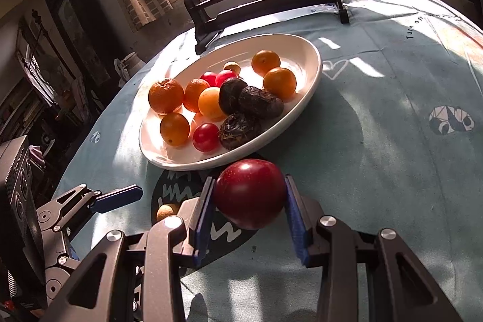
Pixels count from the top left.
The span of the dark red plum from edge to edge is 39 mm.
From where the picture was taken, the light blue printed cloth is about 121 mm away.
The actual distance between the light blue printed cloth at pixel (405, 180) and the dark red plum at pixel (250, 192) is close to 119 mm.
